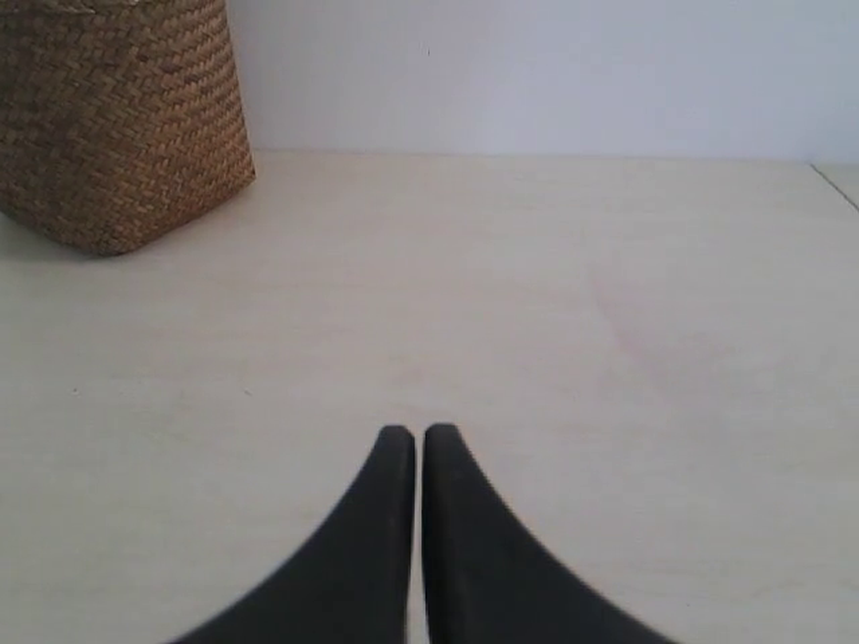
Input: Going 60 centimeters along the direction the fingers point: short of the basket at 121,121 still?
Output: nope
Input: What horizontal-and-vertical displacement aligns the gripper with the basket at 121,121?
Output: 19.9 centimeters to the left, 2.4 centimeters up
